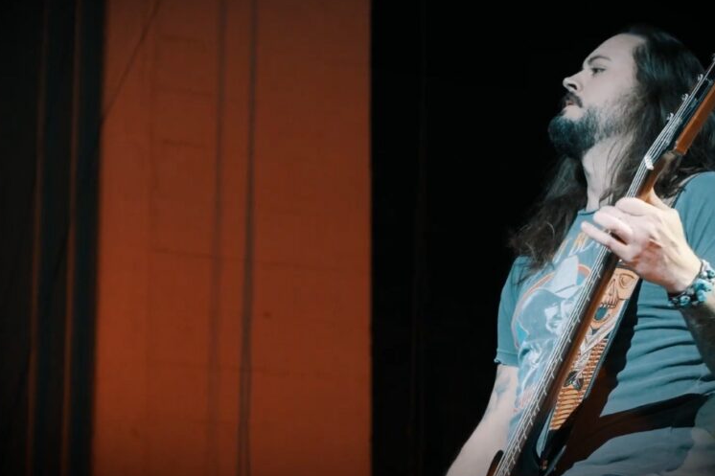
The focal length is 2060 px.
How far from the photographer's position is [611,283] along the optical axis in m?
3.85

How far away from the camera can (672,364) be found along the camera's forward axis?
3696 millimetres

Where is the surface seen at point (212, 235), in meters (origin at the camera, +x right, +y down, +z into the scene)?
(-0.34, -0.01, 4.81)

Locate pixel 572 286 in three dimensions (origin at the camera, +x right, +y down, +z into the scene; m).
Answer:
(0.42, 0.10, 4.03)

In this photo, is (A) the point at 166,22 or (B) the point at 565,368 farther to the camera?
(A) the point at 166,22

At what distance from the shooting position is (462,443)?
4392 mm

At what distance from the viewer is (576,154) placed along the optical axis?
4.34 meters

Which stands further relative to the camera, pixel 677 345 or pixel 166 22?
pixel 166 22

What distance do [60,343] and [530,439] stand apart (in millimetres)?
1298

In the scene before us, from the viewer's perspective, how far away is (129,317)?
4685mm

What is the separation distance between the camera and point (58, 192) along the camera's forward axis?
4757mm

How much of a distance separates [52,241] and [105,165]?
215 mm

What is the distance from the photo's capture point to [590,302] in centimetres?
370

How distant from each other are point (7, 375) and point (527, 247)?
50.5 inches

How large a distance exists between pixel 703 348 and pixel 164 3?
186cm

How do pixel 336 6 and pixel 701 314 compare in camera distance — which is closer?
pixel 701 314

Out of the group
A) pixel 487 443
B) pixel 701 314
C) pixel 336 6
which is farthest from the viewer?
pixel 336 6

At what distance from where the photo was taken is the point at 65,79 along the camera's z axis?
4.83 meters

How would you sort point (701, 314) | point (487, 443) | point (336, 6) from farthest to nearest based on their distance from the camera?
point (336, 6) → point (487, 443) → point (701, 314)

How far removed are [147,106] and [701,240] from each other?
1.59 m

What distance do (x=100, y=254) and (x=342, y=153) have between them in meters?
0.68

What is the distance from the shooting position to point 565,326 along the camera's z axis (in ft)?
12.6

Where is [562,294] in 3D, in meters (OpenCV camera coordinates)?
(0.40, 0.11, 4.04)
